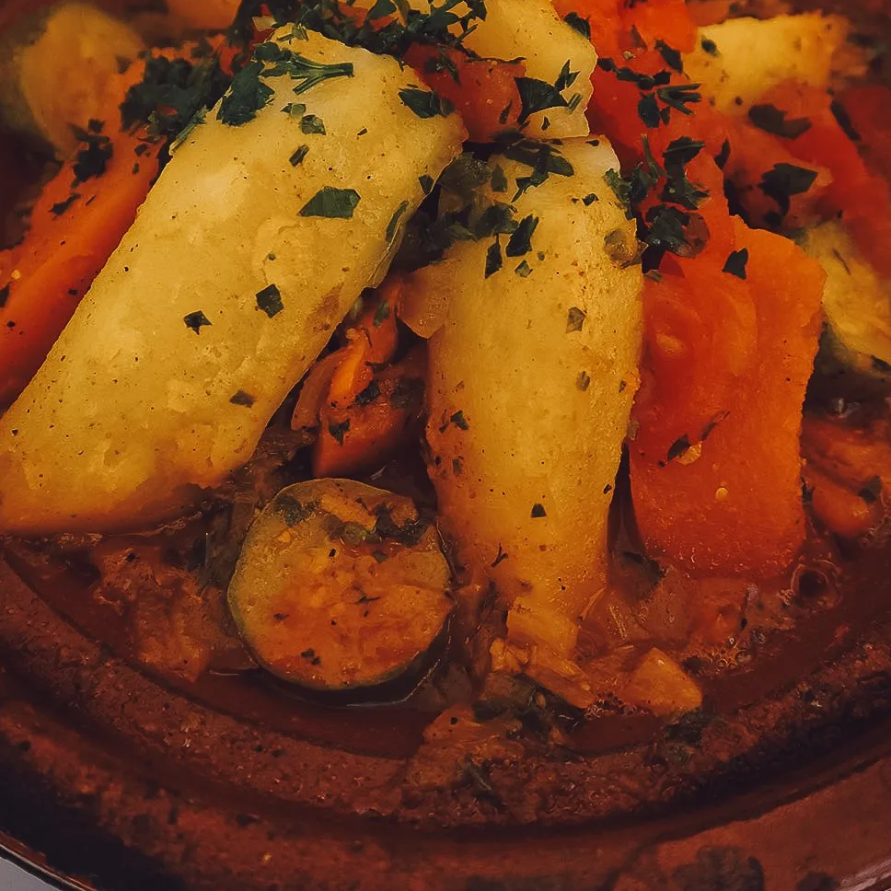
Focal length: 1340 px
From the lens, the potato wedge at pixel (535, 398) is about 22.5 centimeters away.
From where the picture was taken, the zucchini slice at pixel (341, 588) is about 23.1 centimeters away.
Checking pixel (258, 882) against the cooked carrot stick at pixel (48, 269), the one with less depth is pixel (258, 882).
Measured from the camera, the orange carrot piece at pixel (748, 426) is 23.8 centimeters away.
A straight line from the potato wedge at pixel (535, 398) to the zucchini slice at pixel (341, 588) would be 4.7 centimeters long.
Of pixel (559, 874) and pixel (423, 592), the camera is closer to pixel (559, 874).
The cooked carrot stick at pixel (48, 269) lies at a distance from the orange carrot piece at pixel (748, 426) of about 13.1 centimeters.
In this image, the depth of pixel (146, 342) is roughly 22.2 centimeters.
